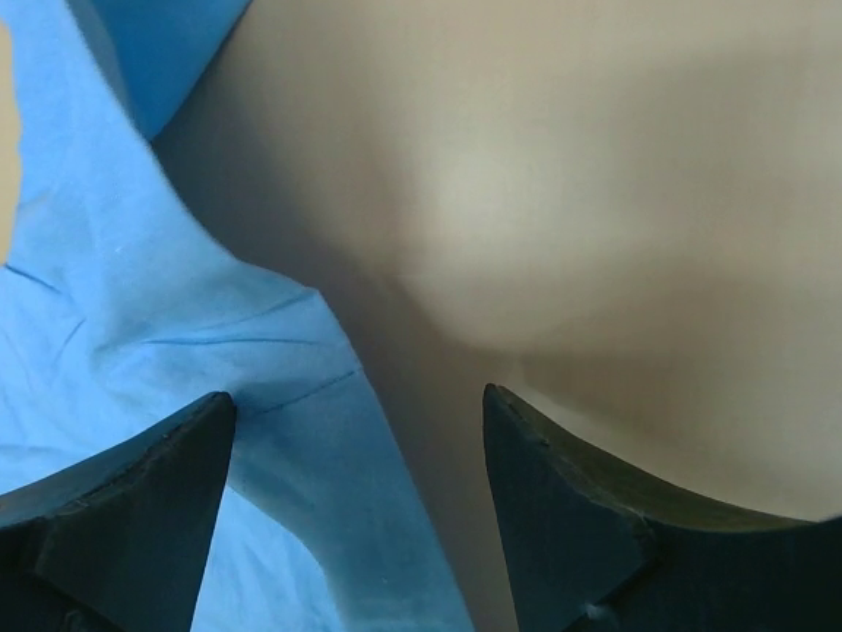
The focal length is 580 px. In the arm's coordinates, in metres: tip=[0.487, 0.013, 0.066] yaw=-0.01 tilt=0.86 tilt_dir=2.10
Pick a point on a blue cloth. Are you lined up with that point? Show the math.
Blue cloth: at (57, 386)
Spot straight below the gripper: (371, 393)
Gap right in the image ≈ -0.196 m
Gap up in the image ≈ -0.029 m
Image right, in the arm's axes = (cos(yaw), sin(yaw)) = (cos(-0.01), sin(-0.01)) = (1.000, -0.010)
Image up, in the arm's axes = (-sin(yaw), cos(yaw)) = (0.010, 1.000)
Move = gap right * image right + gap up * image up = -0.196 * (1.000, -0.010) + (-0.029) * (0.010, 1.000) = (-0.196, -0.027) m
Goal = tip + move = (0.487, 0.013) + (-0.196, -0.027) = (0.291, -0.014) m
Distance to move = sqrt((-0.196)^2 + (-0.027)^2) = 0.198 m
Lined up (within 0.02 m)? 0.198 >= 0.02, so no
